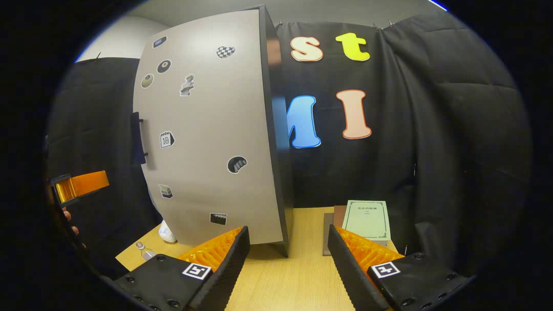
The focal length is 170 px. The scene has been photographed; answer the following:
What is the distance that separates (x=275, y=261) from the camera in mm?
462

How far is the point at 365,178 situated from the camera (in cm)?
80.2

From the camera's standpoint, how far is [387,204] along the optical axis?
2.465 ft

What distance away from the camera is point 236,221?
40.5 centimetres

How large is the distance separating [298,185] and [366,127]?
1.685 feet

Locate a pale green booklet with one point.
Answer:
(367, 219)

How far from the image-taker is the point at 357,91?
2.456ft

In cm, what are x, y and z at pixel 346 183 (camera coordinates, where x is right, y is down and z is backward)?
(38.5, 17.6, -82.7)

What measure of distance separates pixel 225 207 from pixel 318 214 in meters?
0.496

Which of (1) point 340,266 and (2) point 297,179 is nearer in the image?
(1) point 340,266

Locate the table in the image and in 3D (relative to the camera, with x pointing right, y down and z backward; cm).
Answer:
[286,285], at (2.2, 44.3, -34.4)

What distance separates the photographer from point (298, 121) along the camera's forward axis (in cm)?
79.2

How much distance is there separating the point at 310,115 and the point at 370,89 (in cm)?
39.5

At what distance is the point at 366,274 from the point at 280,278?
481mm

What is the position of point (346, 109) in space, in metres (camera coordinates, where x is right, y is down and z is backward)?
(0.366, -0.281, -0.775)

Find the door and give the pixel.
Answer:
[210, 136]

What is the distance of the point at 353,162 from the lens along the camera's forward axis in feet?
2.644

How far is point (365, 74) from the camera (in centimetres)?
72.0

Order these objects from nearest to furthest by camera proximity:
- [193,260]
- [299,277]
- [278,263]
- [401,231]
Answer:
1. [193,260]
2. [299,277]
3. [278,263]
4. [401,231]

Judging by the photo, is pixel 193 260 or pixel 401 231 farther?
pixel 401 231
